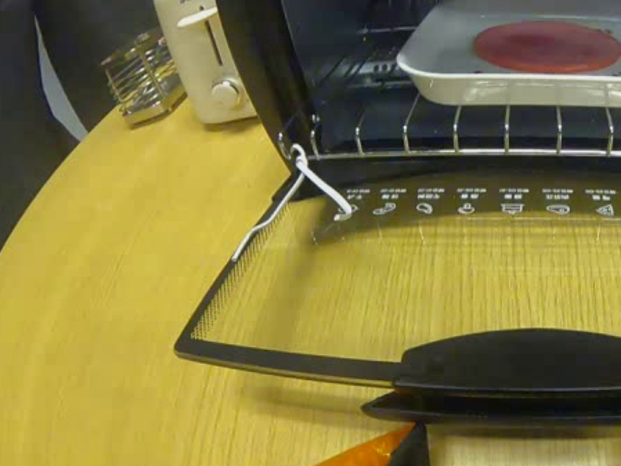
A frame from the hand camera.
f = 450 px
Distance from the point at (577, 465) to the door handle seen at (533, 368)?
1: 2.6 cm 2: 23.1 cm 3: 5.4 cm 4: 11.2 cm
3
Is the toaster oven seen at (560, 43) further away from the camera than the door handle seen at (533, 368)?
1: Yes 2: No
1
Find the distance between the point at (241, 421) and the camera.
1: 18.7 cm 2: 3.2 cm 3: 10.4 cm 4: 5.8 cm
1
